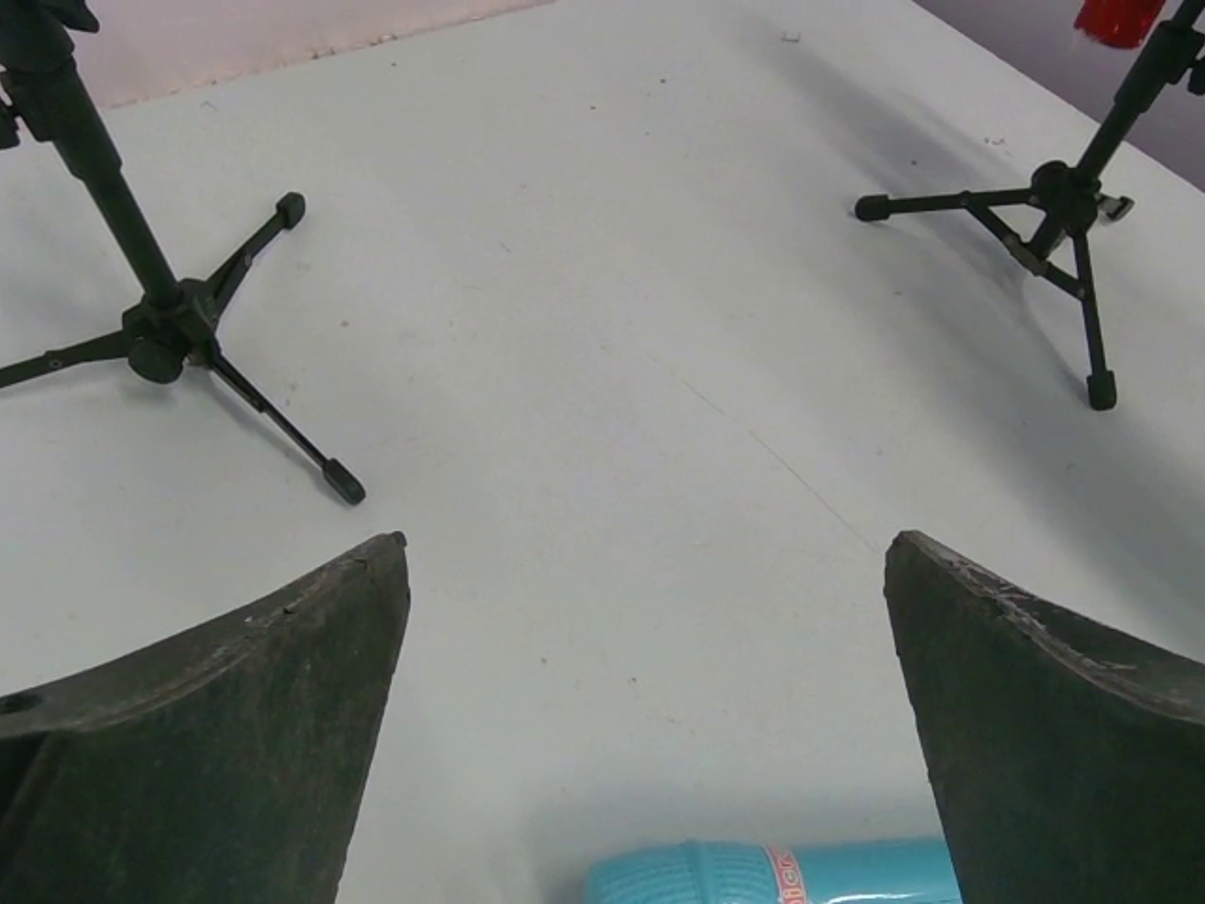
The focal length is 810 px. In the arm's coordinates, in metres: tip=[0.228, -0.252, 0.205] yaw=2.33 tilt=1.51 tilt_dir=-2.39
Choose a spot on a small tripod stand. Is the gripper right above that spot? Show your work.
Small tripod stand: at (164, 338)
Spot straight below the gripper: (597, 813)
Offset right in the picture ≈ -0.211 m
Offset up in the picture ≈ 0.195 m
Picture right, in the arm's axes = (cos(yaw), sin(yaw)) = (cos(2.33), sin(2.33)) = (-0.688, 0.725)
Picture up, in the arm's axes = (-sin(yaw), cos(yaw)) = (-0.725, -0.688)
Move = offset right × picture right + offset up × picture up = -0.211 × (-0.688, 0.725) + 0.195 × (-0.725, -0.688) = (0.004, -0.287) m
New position = tip + move = (0.228, -0.252) + (0.004, -0.287) = (0.232, -0.539) m
Distance to move = √(0.004² + (-0.287)²) = 0.287 m
Lined up (within 0.02 m)? 0.287 ≥ 0.02, so no
